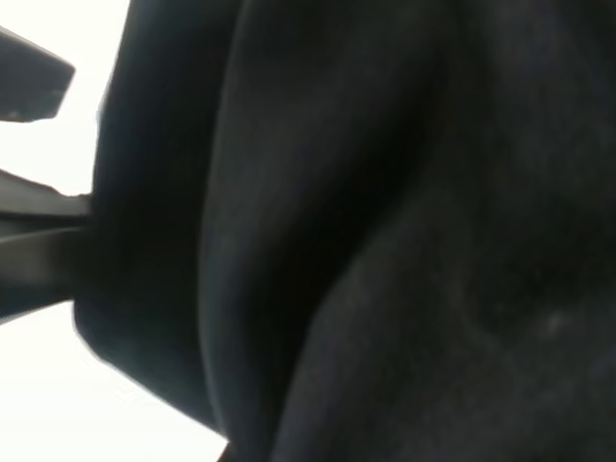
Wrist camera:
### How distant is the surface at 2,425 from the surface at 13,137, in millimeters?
about 121 millimeters

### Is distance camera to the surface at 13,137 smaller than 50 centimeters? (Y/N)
Y

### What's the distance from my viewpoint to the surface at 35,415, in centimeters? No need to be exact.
about 28 centimeters

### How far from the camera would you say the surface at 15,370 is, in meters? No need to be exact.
about 0.28 meters

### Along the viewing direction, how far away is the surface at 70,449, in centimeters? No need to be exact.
about 26 centimeters

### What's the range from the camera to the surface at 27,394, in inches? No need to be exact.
about 11 inches

